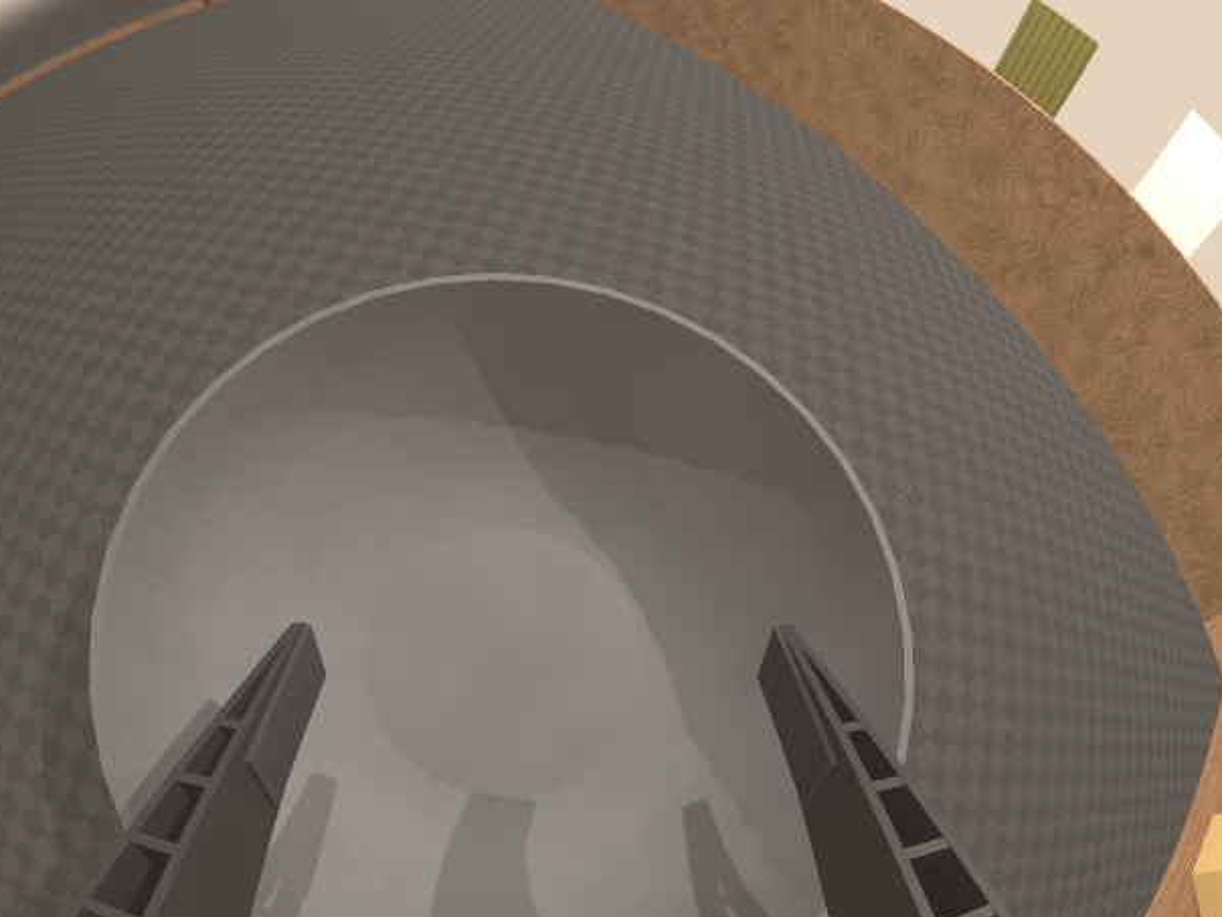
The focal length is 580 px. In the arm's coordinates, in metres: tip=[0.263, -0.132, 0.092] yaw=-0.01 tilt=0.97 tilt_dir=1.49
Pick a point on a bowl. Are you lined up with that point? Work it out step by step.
Bowl: at (504, 628)
Where the gripper would land, going straight down: (522, 689)
Gap right in the picture ≈ -0.005 m
Gap up in the picture ≈ 0.018 m
Picture right, in the arm's axes = (cos(yaw), sin(yaw)) = (cos(-0.01), sin(-0.01)) = (1.000, -0.010)
Picture up, in the arm's axes = (-sin(yaw), cos(yaw)) = (0.010, 1.000)
Move = gap right × picture right + gap up × picture up = -0.005 × (1.000, -0.010) + 0.018 × (0.010, 1.000) = (-0.005, 0.018) m
Goal = tip + move = (0.263, -0.132) + (-0.005, 0.018) = (0.258, -0.114) m
Distance to move = √((-0.005)² + 0.018²) = 0.019 m
Lined up (within 0.02 m)? 0.019 < 0.02, so yes
